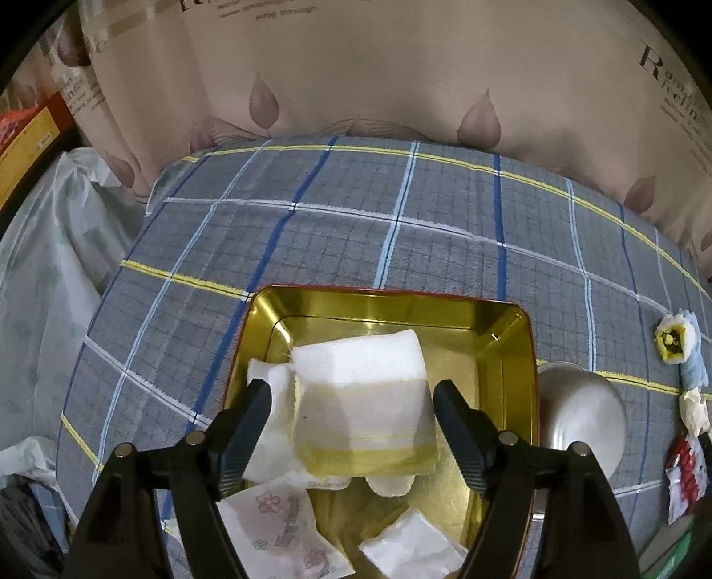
What's the distance from my viewpoint to the spot at 471,290? A rough figure will do.
about 205 millimetres

In this picture, how far from the camera is the spot at 207,122? A rough figure will do.
about 322 millimetres

Of the spot at 236,94 and the spot at 524,291, which one is farther from the camera?
the spot at 236,94

How far off is the spot at 471,290 from the spot at 144,433? A rough figure will do.
about 301 millimetres

